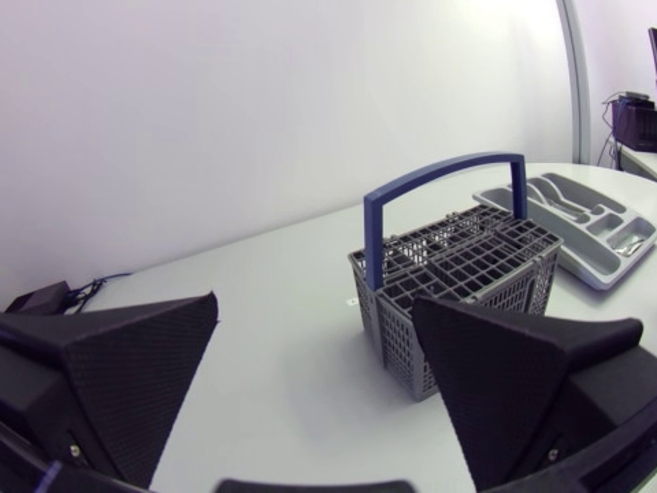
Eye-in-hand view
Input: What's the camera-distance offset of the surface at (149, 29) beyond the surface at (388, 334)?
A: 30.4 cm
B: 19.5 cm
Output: B
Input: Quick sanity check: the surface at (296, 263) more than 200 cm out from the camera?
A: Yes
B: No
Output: B
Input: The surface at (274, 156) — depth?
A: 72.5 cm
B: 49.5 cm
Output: A
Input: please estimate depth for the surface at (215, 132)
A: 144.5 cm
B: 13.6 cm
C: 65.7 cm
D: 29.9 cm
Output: C
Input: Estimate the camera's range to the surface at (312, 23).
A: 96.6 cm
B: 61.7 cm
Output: B
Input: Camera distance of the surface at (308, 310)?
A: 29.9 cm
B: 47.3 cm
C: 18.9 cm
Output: B
